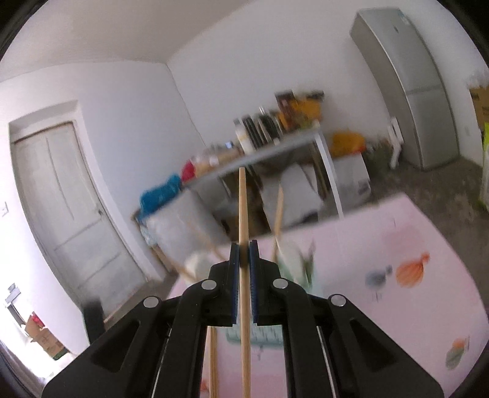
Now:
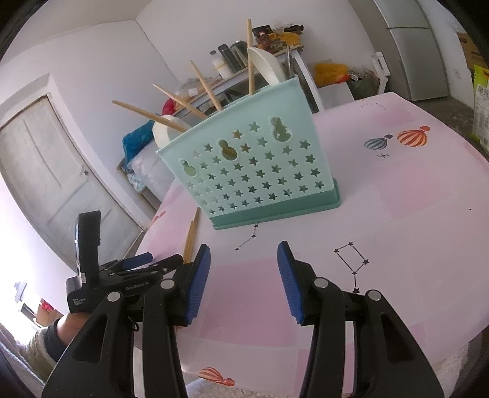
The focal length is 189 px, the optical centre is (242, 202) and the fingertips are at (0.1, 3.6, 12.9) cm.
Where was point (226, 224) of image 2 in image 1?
[236, 340]
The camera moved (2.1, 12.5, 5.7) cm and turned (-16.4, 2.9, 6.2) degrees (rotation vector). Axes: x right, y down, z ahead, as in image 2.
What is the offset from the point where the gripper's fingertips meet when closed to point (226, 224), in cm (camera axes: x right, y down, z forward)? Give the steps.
In image 1: (236, 340)
Lens distortion: too large to triangulate
Depth ≈ 26.4 cm
Right of the camera = (x - centre x) · depth / focal length = (226 - 242) · 26.4 / 189 = -2.2 cm
Down from the camera = (y - centre y) · depth / focal length = (224 - 202) · 26.4 / 189 = 3.1 cm
Offset = (right, down, depth) - fingertips = (-2.2, 3.1, 26.4) - (0.1, 3.6, 12.9) = (-2.3, -0.5, 13.5) cm
Is that point where the fingertips would close? no
